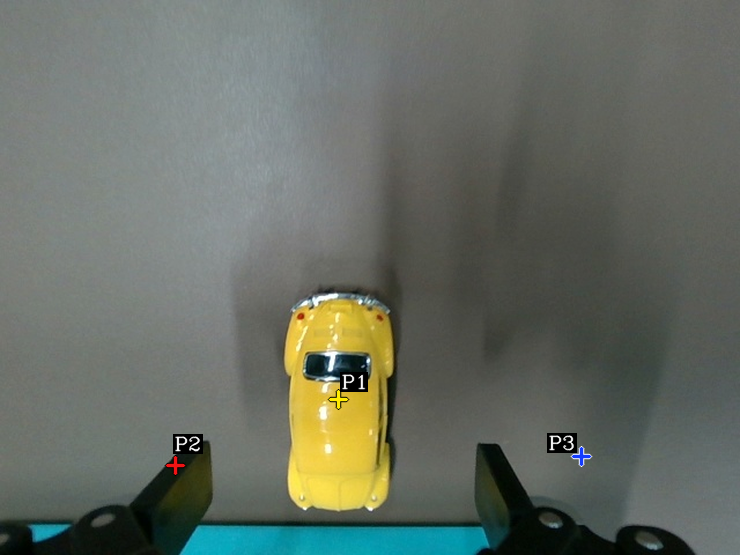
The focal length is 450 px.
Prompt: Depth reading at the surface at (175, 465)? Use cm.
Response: approx. 13.1 centimetres

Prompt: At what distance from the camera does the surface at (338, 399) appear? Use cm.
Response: approx. 17.7 centimetres

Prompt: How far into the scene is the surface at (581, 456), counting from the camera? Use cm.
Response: approx. 22.2 centimetres

